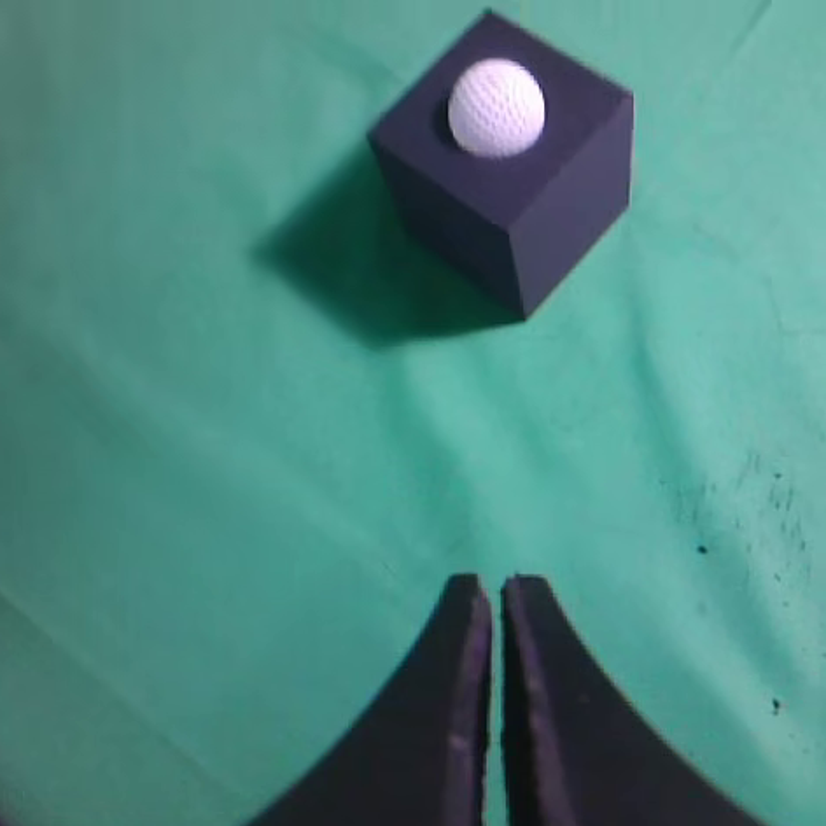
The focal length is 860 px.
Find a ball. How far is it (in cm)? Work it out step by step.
Position in the image: (496, 105)
Opposite edges: (497, 58), (497, 158)
Size in pixels = 158 - 58 = 100 px
Actual size ≈ 4.3 cm
Depth = focal length × actual size / size in pixels = 860 × 4.3 / 100 = 37.0 cm
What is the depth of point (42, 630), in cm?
39.0
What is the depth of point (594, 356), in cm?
41.0
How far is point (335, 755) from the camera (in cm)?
7.5
